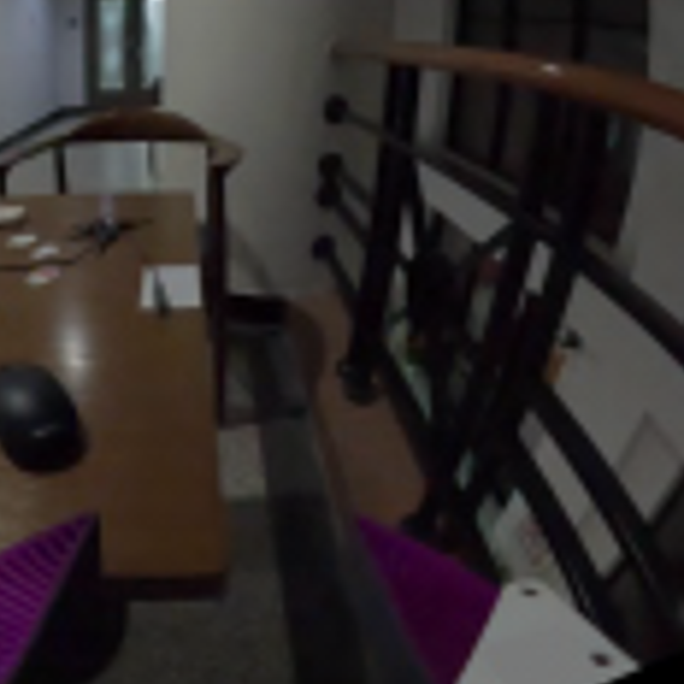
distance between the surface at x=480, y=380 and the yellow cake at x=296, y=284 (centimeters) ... No yellow cake in this image
stair railing (x, y) ... x=563, y=238
